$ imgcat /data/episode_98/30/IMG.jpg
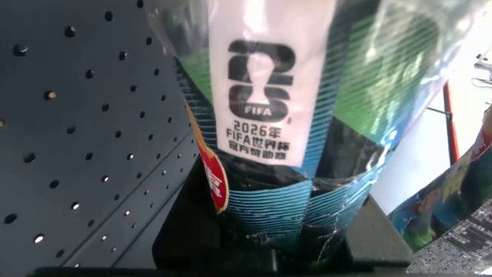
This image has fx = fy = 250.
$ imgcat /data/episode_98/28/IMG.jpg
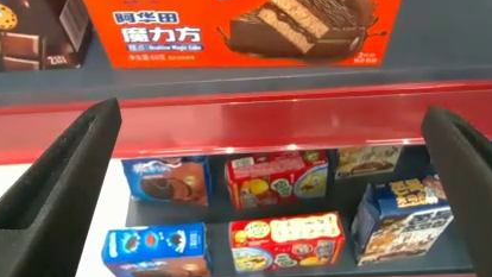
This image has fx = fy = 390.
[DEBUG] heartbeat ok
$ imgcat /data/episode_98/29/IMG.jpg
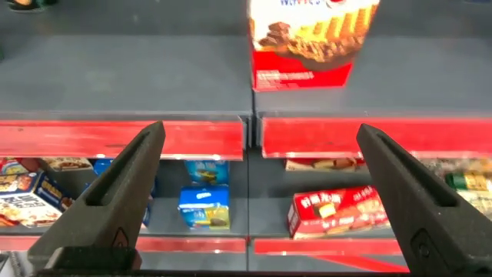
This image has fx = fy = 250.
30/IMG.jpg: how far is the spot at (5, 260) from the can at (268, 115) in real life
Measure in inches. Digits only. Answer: 7.2
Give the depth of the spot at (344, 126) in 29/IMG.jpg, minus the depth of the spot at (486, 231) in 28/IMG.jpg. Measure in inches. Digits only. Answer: 5.7
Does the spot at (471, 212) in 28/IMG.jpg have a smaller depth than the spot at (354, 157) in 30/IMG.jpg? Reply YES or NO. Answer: NO
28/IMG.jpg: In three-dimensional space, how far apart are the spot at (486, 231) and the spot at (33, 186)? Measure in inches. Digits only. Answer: 4.2
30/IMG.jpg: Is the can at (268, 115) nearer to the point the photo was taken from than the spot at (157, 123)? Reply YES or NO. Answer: YES
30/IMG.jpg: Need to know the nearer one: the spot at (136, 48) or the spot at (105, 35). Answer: spot at (105, 35)
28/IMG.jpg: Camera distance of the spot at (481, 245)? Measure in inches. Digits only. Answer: 3.7
